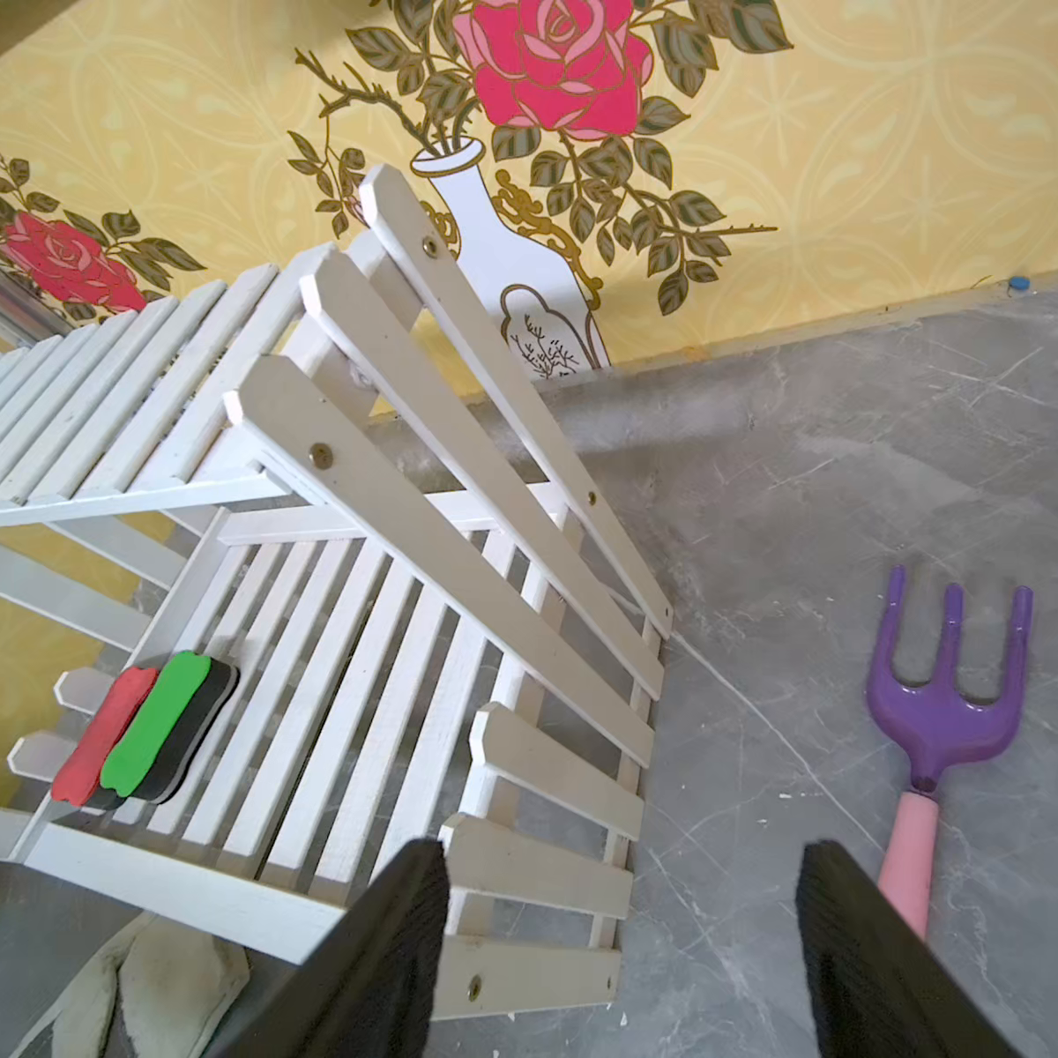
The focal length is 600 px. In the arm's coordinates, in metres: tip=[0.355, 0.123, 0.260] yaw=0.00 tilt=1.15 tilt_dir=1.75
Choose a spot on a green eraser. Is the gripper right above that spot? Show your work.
Green eraser: pixel (183, 674)
Going straight down, the gripper lands at: (806, 972)
Offset right in the image: about -0.296 m
Offset up in the image: about 0.122 m
Image right, in the arm's axes = (cos(yaw), sin(yaw)) = (cos(0.00), sin(0.00)) = (1.000, 0.000)
Image up, in the arm's axes = (-sin(yaw), cos(yaw)) = (0.000, 1.000)
Move = offset right * image right + offset up * image up = -0.296 * (1.000, 0.000) + 0.122 * (0.000, 1.000) = (-0.296, 0.122) m
New position = tip + move = (0.355, 0.123) + (-0.296, 0.122) = (0.059, 0.245) m
Distance to move = sqrt((-0.296)^2 + 0.122^2) = 0.320 m
Lined up (within 0.02 m)? 0.320 >= 0.02, so no
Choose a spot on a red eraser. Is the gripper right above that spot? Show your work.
Red eraser: pixel (78, 777)
Going straight down, the gripper lands at: (806, 972)
Offset right in the image: about -0.346 m
Offset up in the image: about 0.075 m
Image right, in the arm's axes = (cos(yaw), sin(yaw)) = (cos(0.00), sin(0.00)) = (1.000, 0.000)
Image up, in the arm's axes = (-sin(yaw), cos(yaw)) = (0.000, 1.000)
Move = offset right * image right + offset up * image up = -0.346 * (1.000, 0.000) + 0.075 * (0.000, 1.000) = (-0.346, 0.075) m
New position = tip + move = (0.355, 0.123) + (-0.346, 0.075) = (0.009, 0.198) m
Distance to move = sqrt((-0.346)^2 + 0.075^2) = 0.354 m
Lined up (within 0.02 m)? 0.354 >= 0.02, so no
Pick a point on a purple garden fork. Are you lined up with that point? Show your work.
Purple garden fork: pixel (948, 733)
Going straight down, the gripper lands at: (806, 972)
Offset right in the image: about 0.089 m
Offset up in the image: about 0.093 m
Image right, in the arm's axes = (cos(yaw), sin(yaw)) = (cos(0.00), sin(0.00)) = (1.000, 0.000)
Image up, in the arm's axes = (-sin(yaw), cos(yaw)) = (0.000, 1.000)
Move = offset right * image right + offset up * image up = 0.089 * (1.000, 0.000) + 0.093 * (0.000, 1.000) = (0.089, 0.093) m
New position = tip + move = (0.355, 0.123) + (0.089, 0.093) = (0.444, 0.216) m
Distance to move = sqrt(0.089^2 + 0.093^2) = 0.129 m
Lined up (within 0.02 m)? 0.129 >= 0.02, so no
